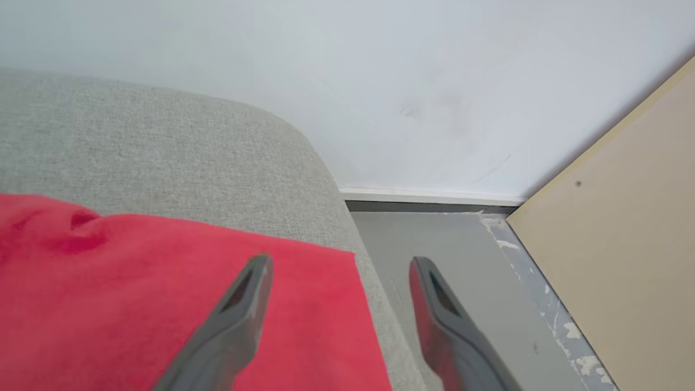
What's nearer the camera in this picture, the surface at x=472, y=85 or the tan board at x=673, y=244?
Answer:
the surface at x=472, y=85
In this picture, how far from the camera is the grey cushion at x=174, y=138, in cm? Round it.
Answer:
approximately 26 cm
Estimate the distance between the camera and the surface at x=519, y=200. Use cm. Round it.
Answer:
approximately 93 cm
